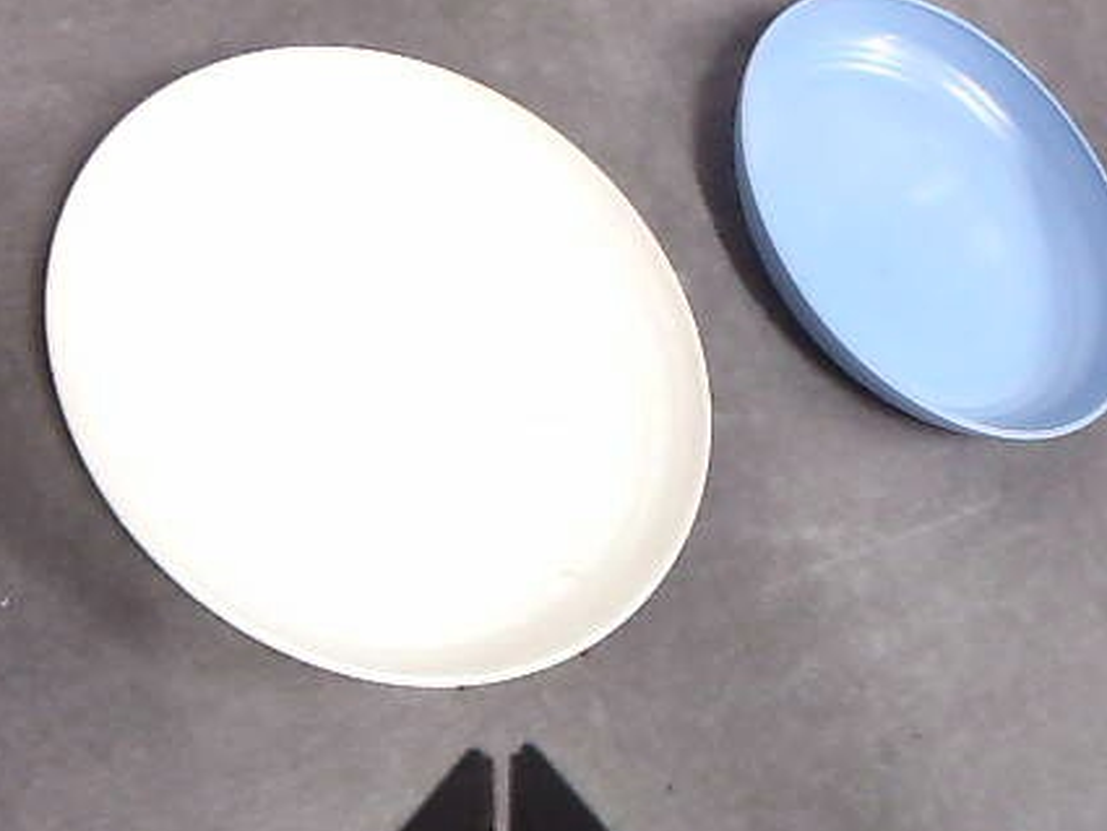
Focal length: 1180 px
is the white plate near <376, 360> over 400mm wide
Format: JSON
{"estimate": false}
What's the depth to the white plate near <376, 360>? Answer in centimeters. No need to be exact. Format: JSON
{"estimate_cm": 36}
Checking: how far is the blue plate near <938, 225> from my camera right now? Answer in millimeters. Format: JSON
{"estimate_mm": 499}
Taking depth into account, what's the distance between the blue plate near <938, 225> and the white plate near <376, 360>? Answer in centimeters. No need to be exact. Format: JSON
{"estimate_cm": 27}
